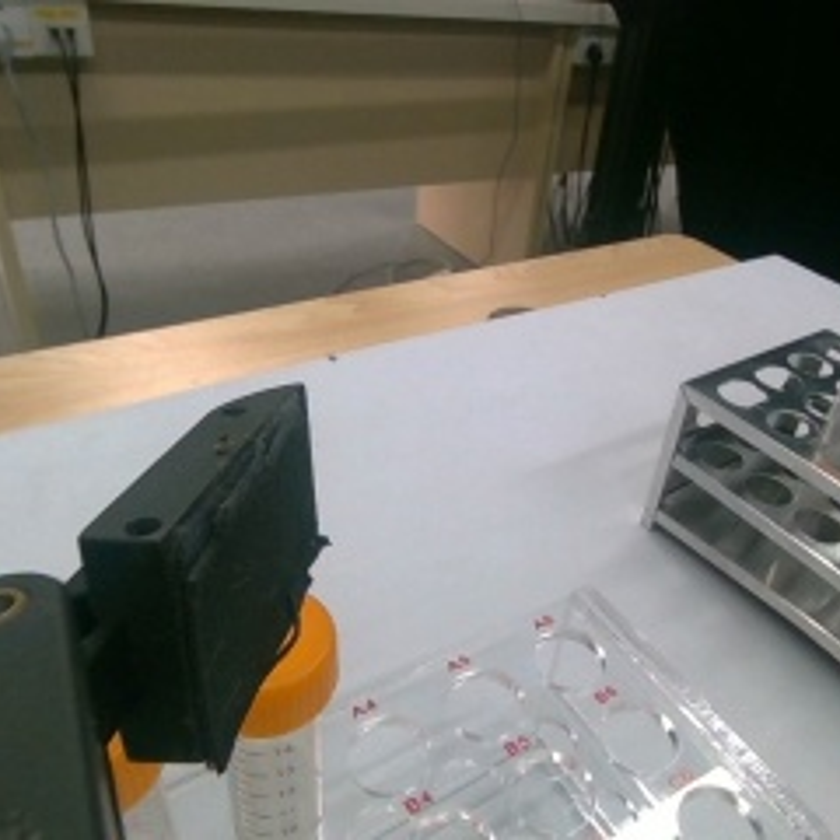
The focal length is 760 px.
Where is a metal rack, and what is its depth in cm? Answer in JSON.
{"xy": [761, 509], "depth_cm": 27.8}
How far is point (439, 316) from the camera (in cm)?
50.7
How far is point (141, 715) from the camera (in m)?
0.065
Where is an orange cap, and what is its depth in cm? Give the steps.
Location: (295, 691)
Opposite edges: (271, 737), (331, 622)
Size in the image = sqrt((331 - 271)^2 + (737 - 622)^2) = 130 px
Real size ≈ 1.8 cm
Depth = focal length * real size / size in the image = 760 * 1.8 / 130 = 10.5 cm
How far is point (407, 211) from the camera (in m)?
2.478
